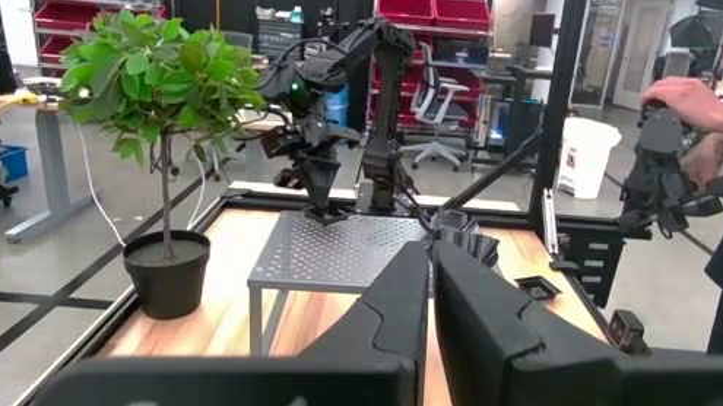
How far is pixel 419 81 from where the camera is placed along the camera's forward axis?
4.250 m

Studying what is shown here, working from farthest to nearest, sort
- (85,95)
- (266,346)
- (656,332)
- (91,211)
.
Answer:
1. (91,211)
2. (656,332)
3. (266,346)
4. (85,95)

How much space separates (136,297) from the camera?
71.6 centimetres

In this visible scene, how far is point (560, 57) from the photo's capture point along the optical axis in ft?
3.182

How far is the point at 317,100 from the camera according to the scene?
0.792 m

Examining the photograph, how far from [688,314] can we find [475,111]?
251.8 cm

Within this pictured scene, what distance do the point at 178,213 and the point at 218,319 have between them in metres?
2.336

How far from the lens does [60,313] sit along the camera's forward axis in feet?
6.820

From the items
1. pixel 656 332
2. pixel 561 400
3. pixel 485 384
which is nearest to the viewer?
pixel 561 400

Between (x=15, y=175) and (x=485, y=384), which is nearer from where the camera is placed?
(x=485, y=384)

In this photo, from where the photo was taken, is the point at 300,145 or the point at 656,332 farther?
the point at 656,332

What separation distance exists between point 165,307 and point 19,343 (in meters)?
1.625

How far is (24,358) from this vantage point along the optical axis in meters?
1.827

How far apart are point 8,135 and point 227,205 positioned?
10.815 ft

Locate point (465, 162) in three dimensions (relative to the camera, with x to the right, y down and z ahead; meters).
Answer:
(0.921, -0.356, 4.130)

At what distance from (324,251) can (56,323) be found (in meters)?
1.871

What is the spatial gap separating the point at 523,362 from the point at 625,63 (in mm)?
5713

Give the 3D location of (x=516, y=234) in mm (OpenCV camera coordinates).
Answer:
(357, 72, 1072)

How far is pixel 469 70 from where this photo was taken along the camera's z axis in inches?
167.68

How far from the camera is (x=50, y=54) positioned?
4.464 m

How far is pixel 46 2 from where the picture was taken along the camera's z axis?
14.181 feet

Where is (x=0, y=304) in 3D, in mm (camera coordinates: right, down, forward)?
(-1531, 430, 2107)
